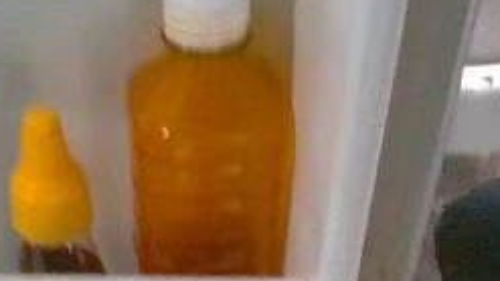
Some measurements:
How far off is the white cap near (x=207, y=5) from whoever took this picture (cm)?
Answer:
Roughly 27.4 centimeters.
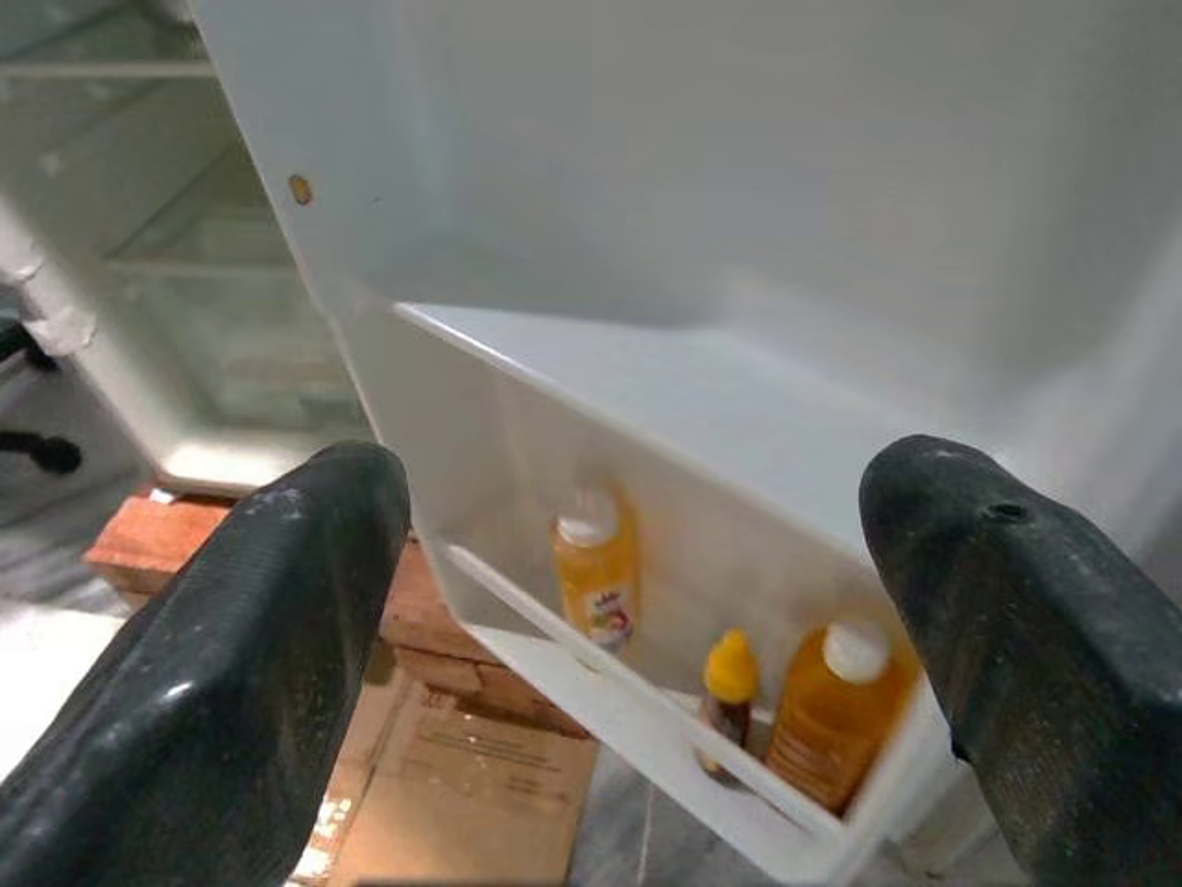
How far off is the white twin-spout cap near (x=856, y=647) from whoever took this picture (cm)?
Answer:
Roughly 38.4 centimeters.
